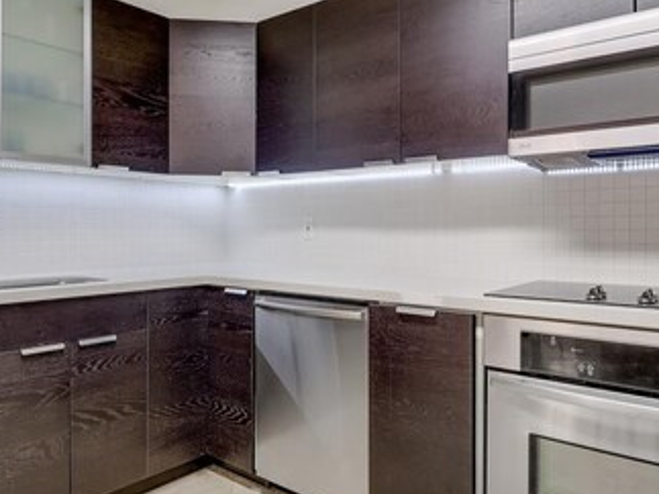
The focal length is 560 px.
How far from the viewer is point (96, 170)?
2466 millimetres

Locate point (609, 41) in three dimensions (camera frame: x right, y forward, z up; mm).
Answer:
(833, 1616, 612)

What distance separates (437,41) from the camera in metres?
2.06

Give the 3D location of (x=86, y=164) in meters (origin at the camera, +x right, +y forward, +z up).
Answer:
(-1.04, 2.41, 0.36)

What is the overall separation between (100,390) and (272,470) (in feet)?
2.46

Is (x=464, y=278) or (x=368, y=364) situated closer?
(x=368, y=364)

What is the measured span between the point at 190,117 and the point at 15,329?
127 cm

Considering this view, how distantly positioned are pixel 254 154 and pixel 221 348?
94 cm

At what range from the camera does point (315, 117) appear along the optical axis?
8.08 ft

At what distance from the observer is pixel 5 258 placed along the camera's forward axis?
97.0 inches

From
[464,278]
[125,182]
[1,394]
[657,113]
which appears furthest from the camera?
[125,182]

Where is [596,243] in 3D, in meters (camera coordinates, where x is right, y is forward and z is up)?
(0.98, 2.01, 0.01)

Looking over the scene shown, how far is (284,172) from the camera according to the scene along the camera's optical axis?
2.61 metres

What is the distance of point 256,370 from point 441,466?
88cm

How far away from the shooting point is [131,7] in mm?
2549

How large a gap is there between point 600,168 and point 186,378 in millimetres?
1887

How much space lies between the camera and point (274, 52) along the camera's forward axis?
2.61 m

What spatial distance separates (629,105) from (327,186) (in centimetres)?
151

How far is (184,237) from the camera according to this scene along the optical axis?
10.3 ft

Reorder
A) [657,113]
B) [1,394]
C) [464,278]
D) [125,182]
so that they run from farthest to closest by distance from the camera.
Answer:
[125,182] → [464,278] → [1,394] → [657,113]

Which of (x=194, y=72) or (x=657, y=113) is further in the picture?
(x=194, y=72)

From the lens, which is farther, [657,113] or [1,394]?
[1,394]

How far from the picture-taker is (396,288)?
6.37 feet
